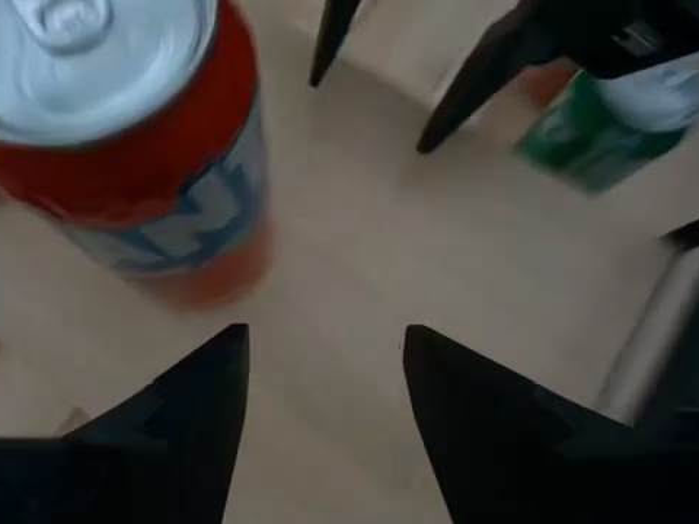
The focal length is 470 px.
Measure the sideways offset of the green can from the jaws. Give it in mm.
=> right by 163 millimetres
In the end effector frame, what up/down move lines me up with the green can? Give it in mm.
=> up by 43 millimetres
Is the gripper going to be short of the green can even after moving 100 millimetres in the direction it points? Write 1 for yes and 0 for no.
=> 1
